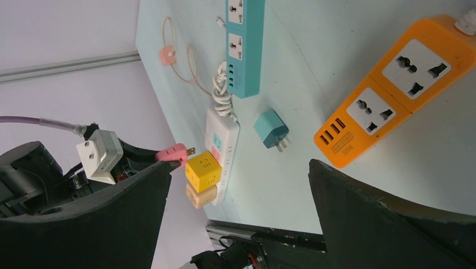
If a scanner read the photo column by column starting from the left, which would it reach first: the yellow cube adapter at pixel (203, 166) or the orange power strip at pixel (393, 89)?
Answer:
The yellow cube adapter.
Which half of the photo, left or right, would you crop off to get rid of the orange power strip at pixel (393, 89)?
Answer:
Right.
